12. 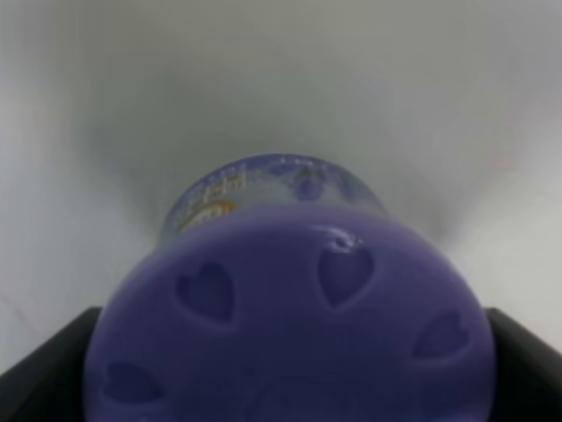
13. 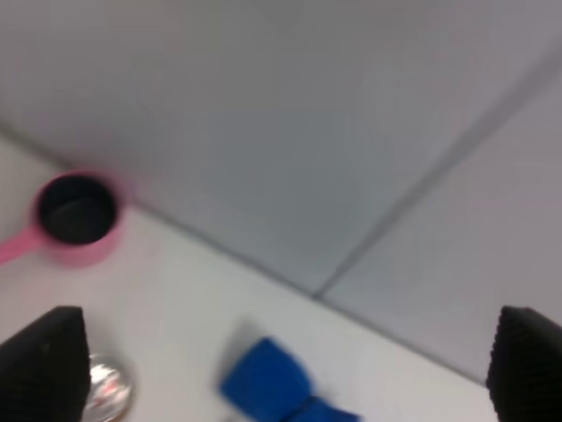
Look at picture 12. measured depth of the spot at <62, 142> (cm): 15.5
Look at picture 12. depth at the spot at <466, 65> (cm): 14.5
